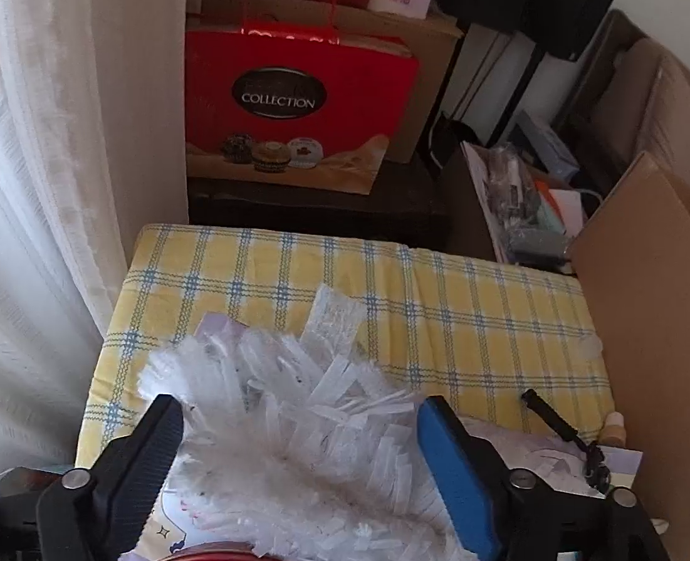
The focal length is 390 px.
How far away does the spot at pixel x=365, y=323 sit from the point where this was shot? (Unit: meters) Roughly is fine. 0.24 meters
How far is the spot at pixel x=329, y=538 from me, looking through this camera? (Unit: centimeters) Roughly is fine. 10 centimeters
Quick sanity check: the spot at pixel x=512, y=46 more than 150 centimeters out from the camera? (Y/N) N
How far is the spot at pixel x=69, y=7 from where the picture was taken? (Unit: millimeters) 97 millimeters
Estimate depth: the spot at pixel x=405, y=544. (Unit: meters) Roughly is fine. 0.10 meters
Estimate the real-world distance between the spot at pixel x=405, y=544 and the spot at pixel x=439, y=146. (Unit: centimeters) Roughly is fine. 89 centimeters
